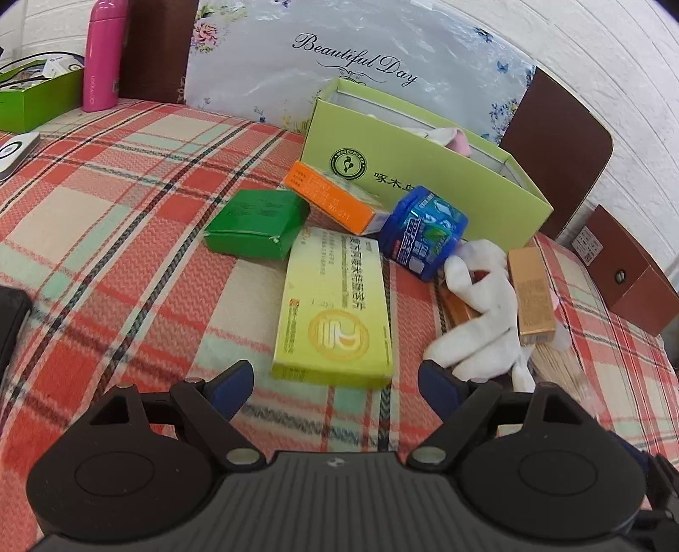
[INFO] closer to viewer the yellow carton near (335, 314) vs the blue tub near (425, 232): yellow carton
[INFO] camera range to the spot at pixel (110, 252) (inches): 7.2
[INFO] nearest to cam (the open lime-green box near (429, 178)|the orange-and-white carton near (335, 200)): orange-and-white carton
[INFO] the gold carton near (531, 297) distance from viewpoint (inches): 8.5
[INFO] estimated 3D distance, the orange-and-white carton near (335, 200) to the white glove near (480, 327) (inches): 5.2
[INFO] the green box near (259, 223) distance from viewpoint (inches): 8.0
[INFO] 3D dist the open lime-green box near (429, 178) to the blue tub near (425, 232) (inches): 3.4
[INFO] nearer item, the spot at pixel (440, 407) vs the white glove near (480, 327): spot at pixel (440, 407)
